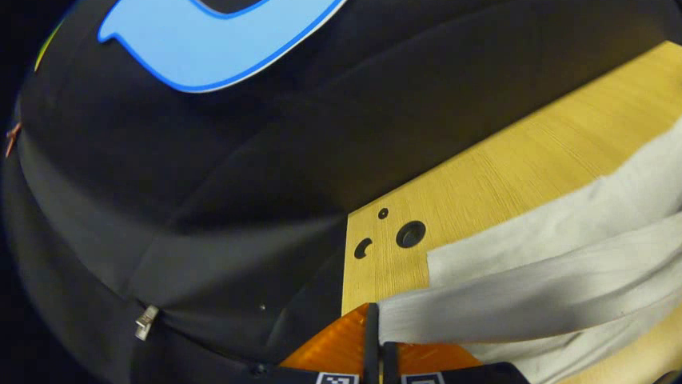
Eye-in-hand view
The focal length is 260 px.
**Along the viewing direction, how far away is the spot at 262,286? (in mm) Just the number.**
516

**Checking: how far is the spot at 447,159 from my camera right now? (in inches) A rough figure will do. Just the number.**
17

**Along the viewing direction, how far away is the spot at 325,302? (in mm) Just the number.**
532

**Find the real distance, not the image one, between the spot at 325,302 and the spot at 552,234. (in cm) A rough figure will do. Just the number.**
48

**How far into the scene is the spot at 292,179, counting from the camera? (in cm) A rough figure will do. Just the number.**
42

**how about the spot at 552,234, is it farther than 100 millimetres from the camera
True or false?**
True.

